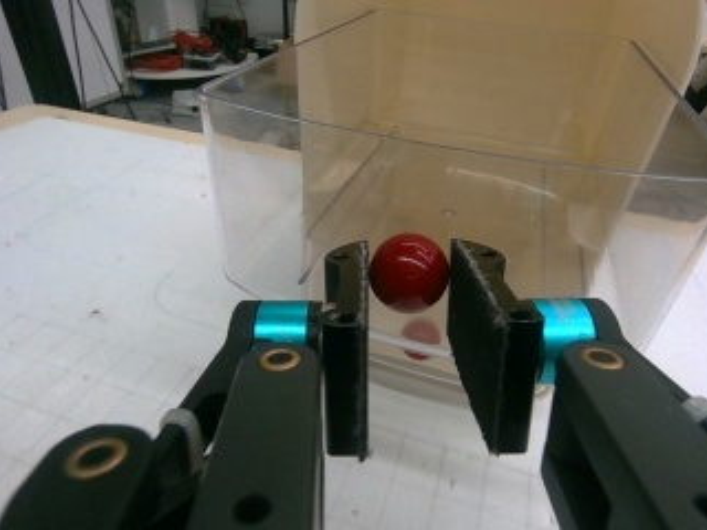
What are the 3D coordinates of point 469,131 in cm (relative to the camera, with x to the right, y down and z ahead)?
(7.7, -8.9, 31.7)

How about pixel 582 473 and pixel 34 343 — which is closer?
pixel 582 473

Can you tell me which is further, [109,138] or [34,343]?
[109,138]

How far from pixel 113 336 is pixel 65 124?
14.76 inches

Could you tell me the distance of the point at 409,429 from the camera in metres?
0.230

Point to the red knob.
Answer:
(407, 270)

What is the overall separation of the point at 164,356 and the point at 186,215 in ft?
0.511

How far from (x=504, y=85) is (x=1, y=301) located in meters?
0.338

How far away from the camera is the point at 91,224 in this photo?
369 mm

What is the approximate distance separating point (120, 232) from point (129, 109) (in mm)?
2332

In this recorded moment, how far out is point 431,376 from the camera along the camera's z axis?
258 millimetres

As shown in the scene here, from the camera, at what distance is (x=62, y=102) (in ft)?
4.097

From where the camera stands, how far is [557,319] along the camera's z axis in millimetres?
79

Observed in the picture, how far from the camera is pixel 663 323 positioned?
0.301 metres

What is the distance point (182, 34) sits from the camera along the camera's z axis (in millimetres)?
2690

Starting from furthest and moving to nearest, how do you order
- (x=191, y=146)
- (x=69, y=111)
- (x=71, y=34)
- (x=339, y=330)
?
(x=71, y=34)
(x=69, y=111)
(x=191, y=146)
(x=339, y=330)

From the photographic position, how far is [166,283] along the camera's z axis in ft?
1.027

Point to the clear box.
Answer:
(599, 208)

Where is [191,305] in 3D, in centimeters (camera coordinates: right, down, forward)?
(-10.0, 2.5, 29.7)
